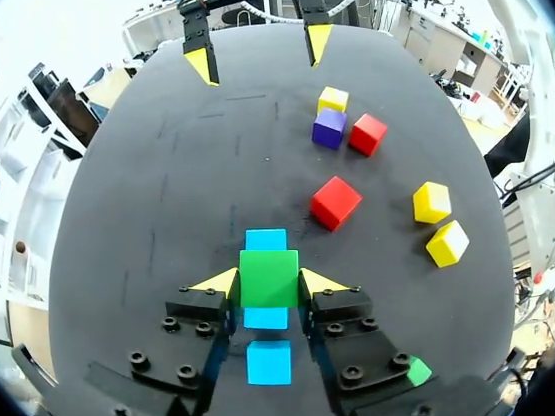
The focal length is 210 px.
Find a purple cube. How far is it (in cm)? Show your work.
Pixel: (329, 126)
Edges: (314, 123), (342, 132)
Apparent span = sqrt((342 - 314)^2 + (132 - 123)^2) = 29 px
Actual span: about 3.0 cm
Depth = focal length * actual span / apparent span = 210 * 3.0 / 29 = 21.7 cm
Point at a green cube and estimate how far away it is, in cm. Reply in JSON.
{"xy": [269, 272], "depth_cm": 10.3}
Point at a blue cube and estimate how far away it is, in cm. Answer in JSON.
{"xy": [269, 356], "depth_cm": 11.1}
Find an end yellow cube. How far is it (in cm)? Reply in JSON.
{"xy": [333, 99], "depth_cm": 22.1}
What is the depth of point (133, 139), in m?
0.27
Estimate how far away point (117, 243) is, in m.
0.19
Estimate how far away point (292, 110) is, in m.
0.26
